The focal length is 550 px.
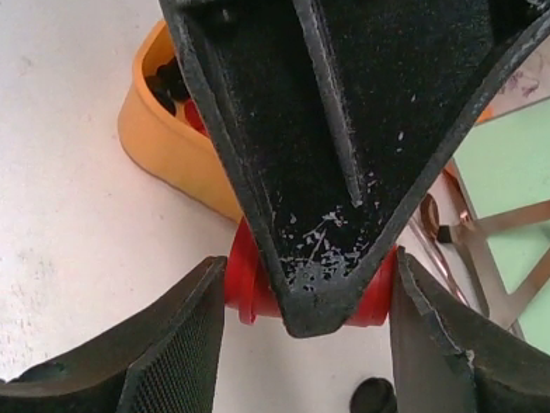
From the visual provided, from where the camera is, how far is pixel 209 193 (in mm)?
414

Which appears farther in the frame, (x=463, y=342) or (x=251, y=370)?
(x=251, y=370)

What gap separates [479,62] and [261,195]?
4.7 centimetres

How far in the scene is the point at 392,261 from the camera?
0.14 m

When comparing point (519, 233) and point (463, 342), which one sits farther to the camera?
point (519, 233)

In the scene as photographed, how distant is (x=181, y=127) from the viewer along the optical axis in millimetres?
371

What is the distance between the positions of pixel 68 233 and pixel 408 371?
0.29 meters

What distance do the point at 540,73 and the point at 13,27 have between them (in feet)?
1.96

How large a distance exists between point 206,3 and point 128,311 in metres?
0.28

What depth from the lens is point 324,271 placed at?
117 mm

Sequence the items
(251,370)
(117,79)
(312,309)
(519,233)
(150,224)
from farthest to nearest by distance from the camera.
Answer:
(519,233)
(117,79)
(150,224)
(251,370)
(312,309)

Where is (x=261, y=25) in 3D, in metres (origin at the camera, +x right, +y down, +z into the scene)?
(-0.002, -0.031, 0.095)

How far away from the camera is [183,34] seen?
93 millimetres

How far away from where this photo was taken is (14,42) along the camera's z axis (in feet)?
1.38

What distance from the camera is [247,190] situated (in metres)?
0.11

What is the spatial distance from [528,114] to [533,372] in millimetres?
620

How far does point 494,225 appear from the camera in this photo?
55.2 cm

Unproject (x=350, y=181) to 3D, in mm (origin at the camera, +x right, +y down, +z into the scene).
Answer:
(14, -5, 104)

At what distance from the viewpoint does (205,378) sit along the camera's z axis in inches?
4.71

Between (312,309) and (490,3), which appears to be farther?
(312,309)

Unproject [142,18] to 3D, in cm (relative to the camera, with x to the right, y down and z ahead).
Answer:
(-12.5, -17.8, 52.9)

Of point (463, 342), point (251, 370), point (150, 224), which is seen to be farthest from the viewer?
point (150, 224)

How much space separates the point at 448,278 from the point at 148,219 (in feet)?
1.05
